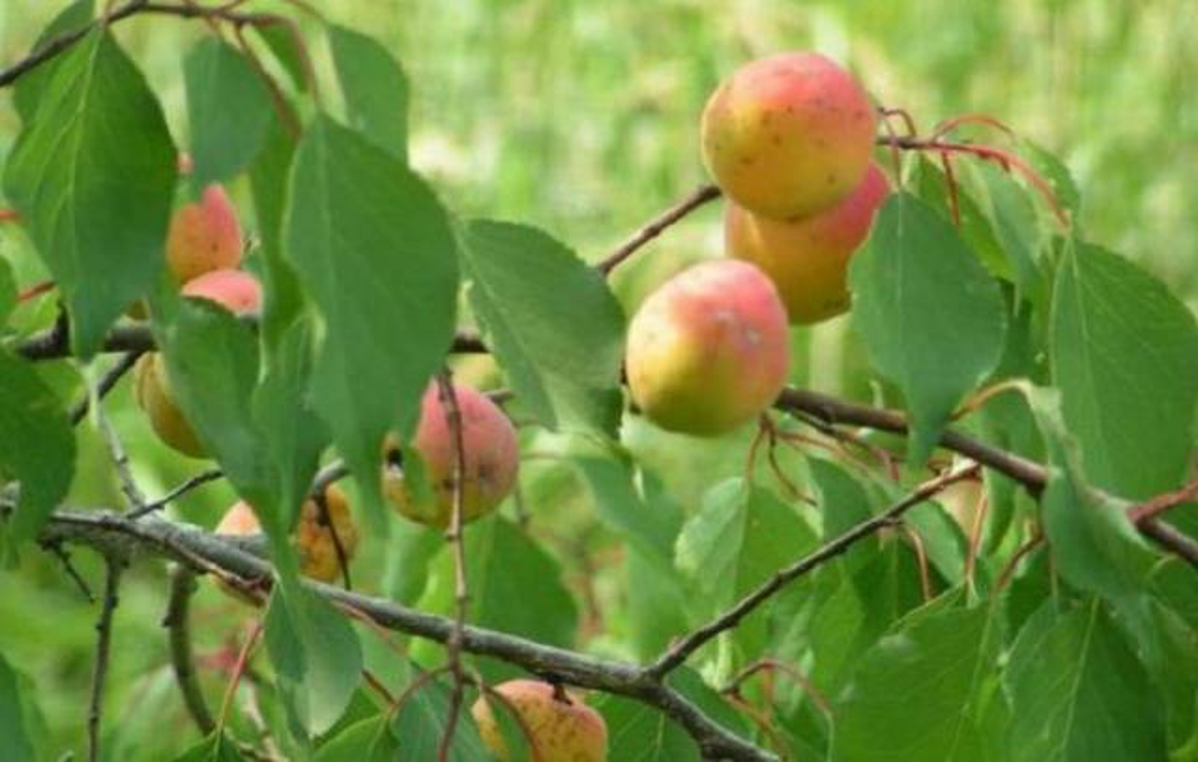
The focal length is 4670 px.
Input: the ripe apricot at pixel (788, 135), width
(Unit: metres)
Output: 0.04
Input: The thin twig at pixel (800, 570) length (metres)?
Output: 0.10
Input: please estimate depth for the ripe apricot at pixel (788, 135)
(Unit: metres)
Output: 1.21
Input: Camera-to-thin twig at pixel (800, 570) range (metres)?
Output: 1.23
